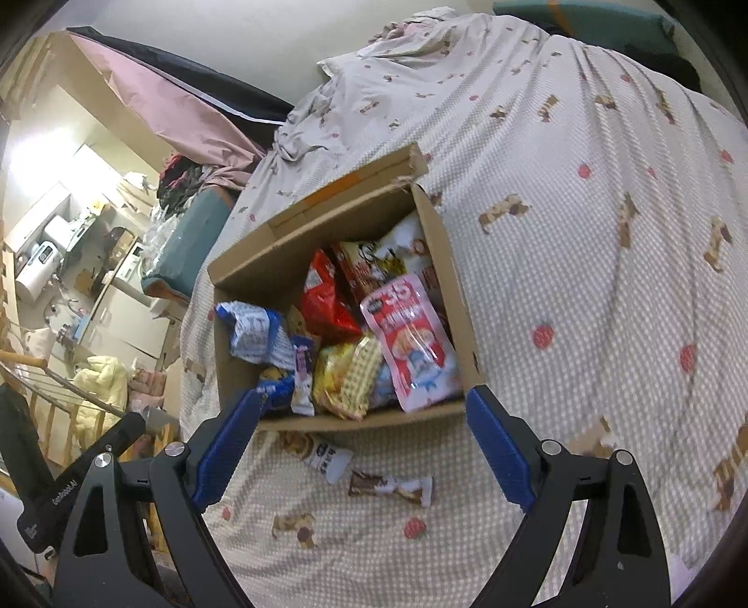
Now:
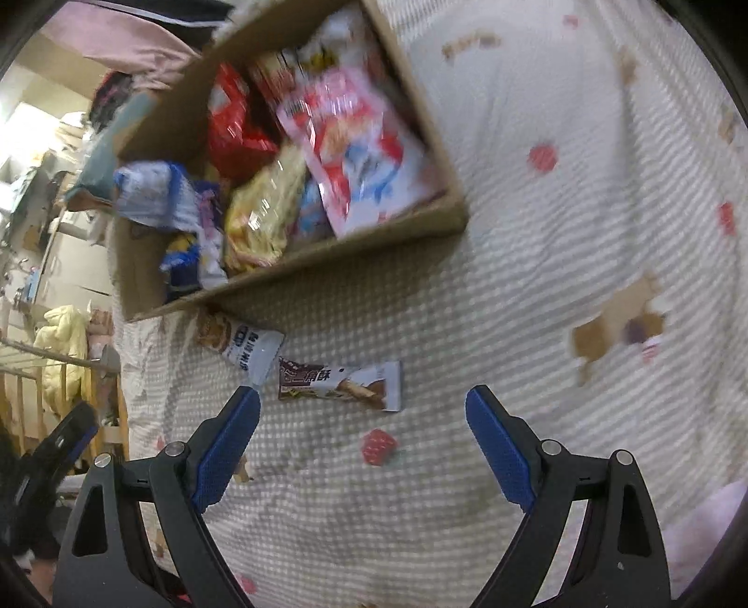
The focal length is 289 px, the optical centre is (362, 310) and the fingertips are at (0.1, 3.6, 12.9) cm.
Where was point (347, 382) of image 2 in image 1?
[399, 488]
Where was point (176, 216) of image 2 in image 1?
[273, 355]
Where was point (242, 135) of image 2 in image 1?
[333, 315]
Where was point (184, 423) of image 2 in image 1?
[257, 502]
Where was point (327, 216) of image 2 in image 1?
[396, 394]
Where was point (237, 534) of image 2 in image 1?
[294, 586]
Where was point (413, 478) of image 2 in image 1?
[435, 547]
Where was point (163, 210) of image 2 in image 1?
[264, 351]
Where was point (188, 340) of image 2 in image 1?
[270, 443]
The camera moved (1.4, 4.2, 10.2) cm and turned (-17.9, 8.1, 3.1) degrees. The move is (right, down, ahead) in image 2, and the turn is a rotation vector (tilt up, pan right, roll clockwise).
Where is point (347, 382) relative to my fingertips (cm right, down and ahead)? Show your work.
In image 1: (399, 488)
Lens distortion: too large to triangulate
Estimated depth ≈ 16.7 cm
Right of the camera = (x − centre x) × depth / focal length = (347 − 362) × 16.7 / 289 = -0.9 cm
Down from the camera = (y − centre y) × depth / focal length = (382 − 310) × 16.7 / 289 = 4.2 cm
From the fingertips = (right, down, depth) − fingertips = (-0.9, 4.2, 16.7) − (0.1, 3.6, 12.9) = (-1.0, 0.6, 3.8) cm
Would the fingertips close on that exact spot? no
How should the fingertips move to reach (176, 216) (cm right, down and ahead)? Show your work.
In image 1: (273, 355)
Lens distortion: too large to triangulate
Estimated depth ≈ 20.1 cm
Right of the camera ≈ -15.9 cm
Down from the camera ≈ -8.1 cm
From the fingertips = (right, down, depth) − fingertips = (-15.9, -8.1, 20.1) − (0.1, 3.6, 12.9) = (-16.0, -11.7, 7.2) cm
Would the fingertips close on that exact spot? no
